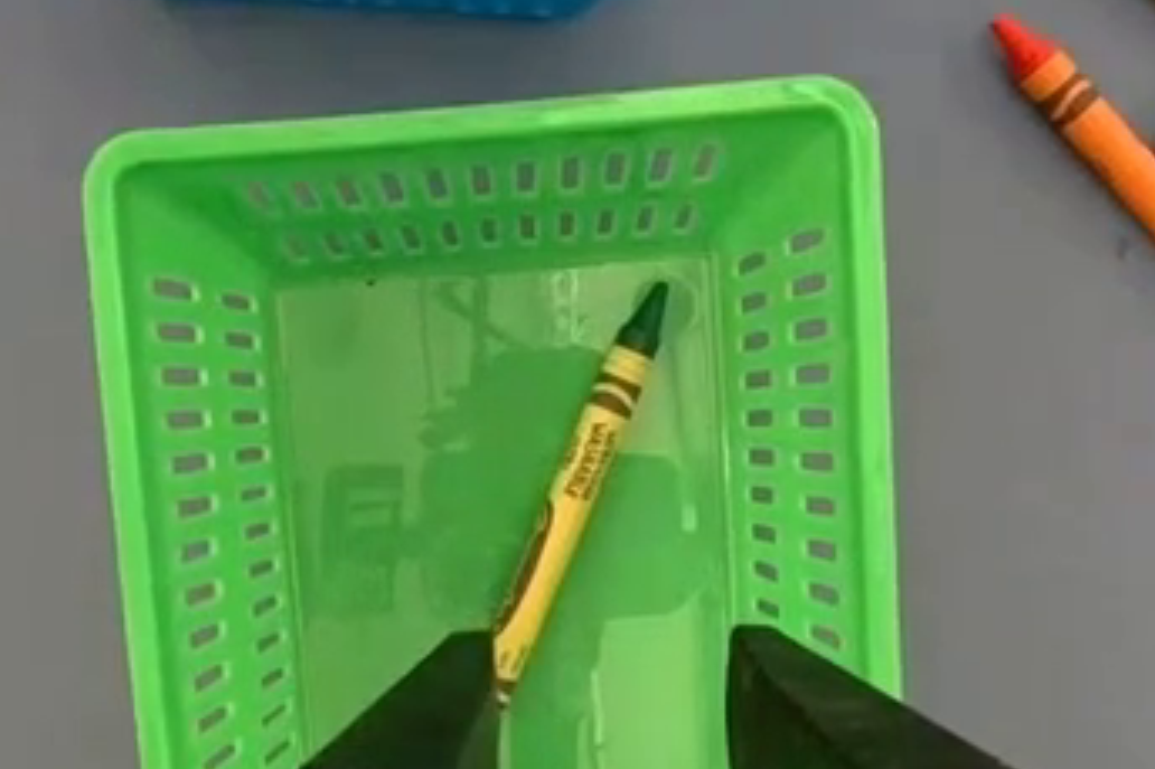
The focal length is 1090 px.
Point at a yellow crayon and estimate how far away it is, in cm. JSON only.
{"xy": [569, 498], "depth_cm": 20.6}
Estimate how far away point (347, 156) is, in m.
0.158
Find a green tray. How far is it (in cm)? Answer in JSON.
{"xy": [159, 518], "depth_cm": 16.3}
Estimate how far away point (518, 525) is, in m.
0.214
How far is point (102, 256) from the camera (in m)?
0.154
